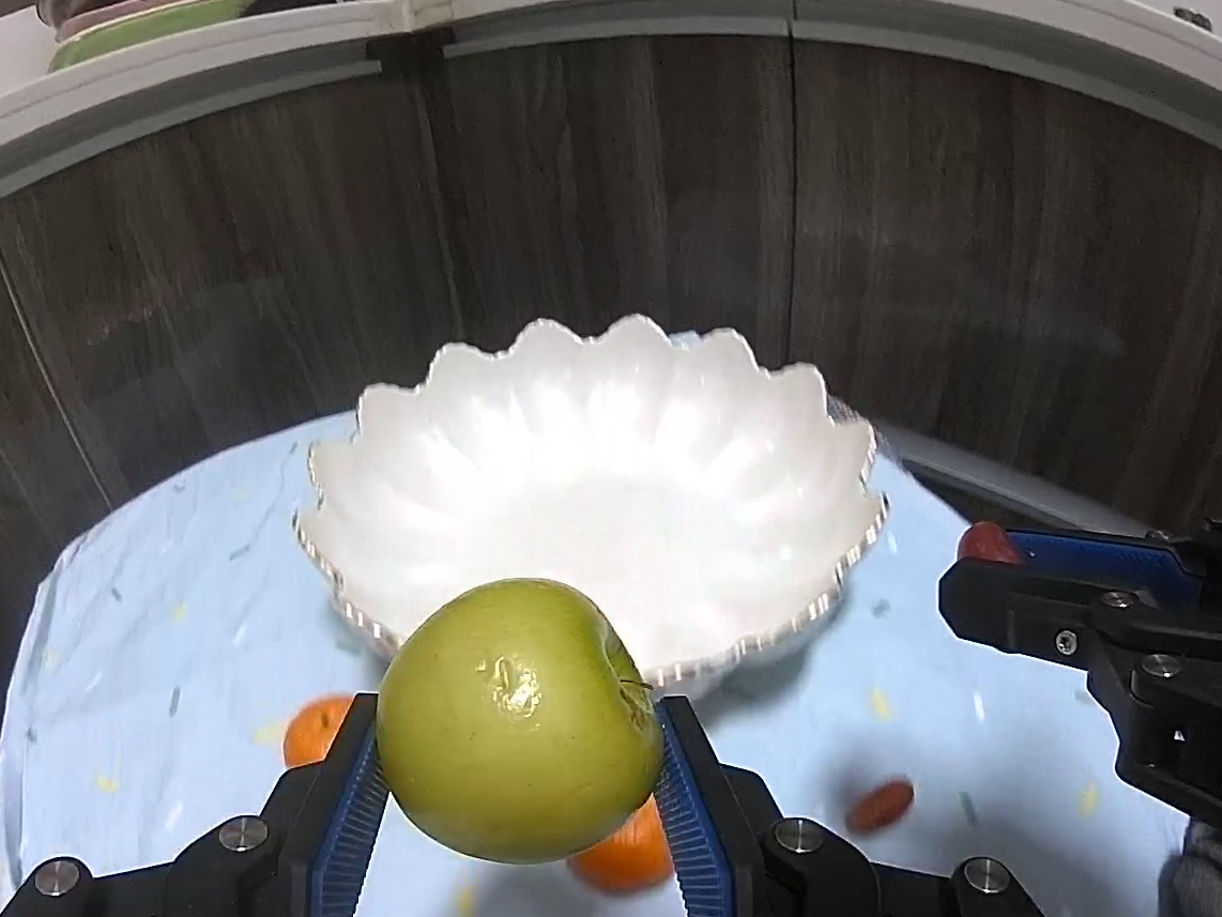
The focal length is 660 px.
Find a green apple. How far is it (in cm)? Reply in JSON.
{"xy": [518, 726], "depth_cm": 8.7}
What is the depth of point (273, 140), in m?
0.467
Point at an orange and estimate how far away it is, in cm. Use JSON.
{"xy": [631, 861], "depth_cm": 19.7}
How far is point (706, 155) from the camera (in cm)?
44.1
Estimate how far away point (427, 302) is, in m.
0.686
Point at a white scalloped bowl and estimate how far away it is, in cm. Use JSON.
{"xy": [690, 485], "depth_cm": 37.1}
